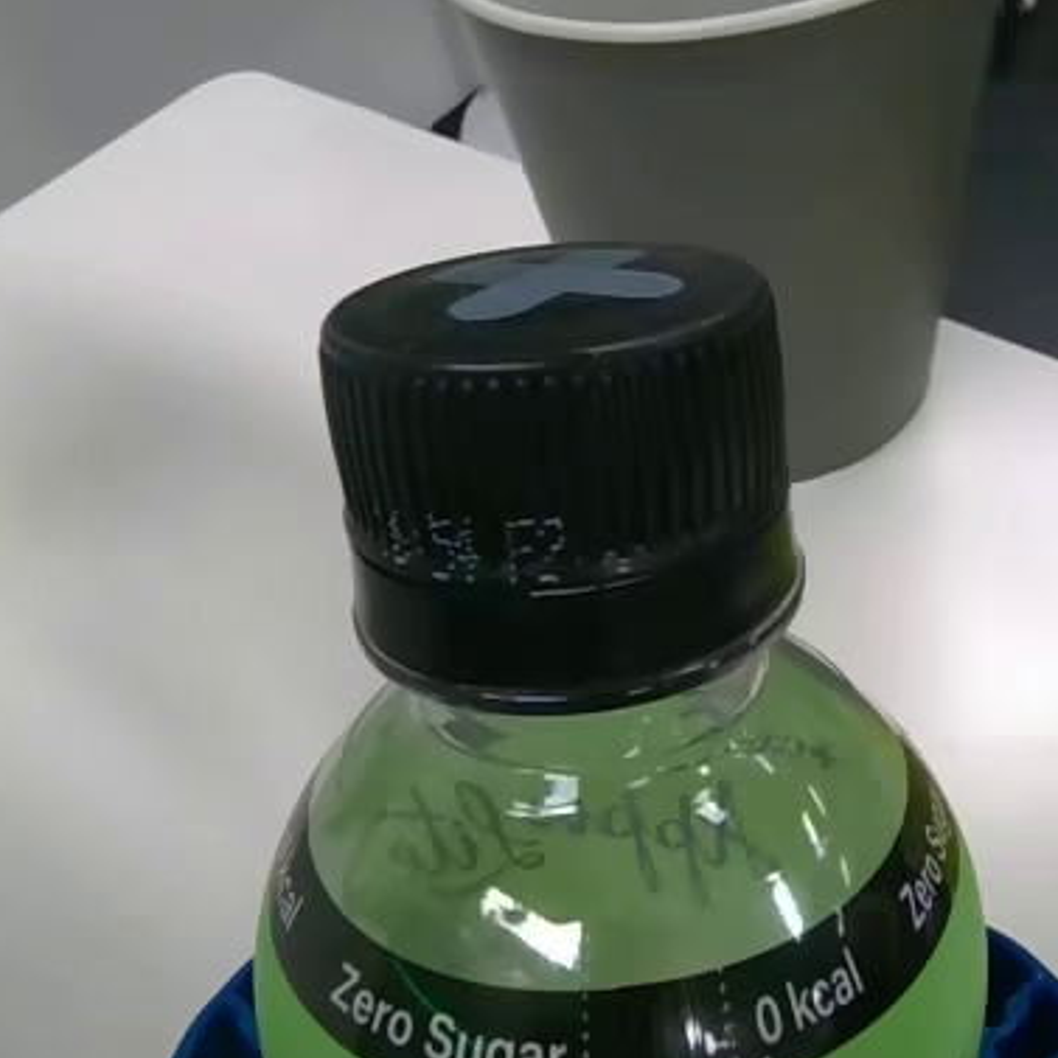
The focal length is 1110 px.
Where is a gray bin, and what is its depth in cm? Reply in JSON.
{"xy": [759, 54], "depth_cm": 31.8}
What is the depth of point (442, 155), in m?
0.719
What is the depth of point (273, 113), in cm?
78.8
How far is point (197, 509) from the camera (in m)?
0.556
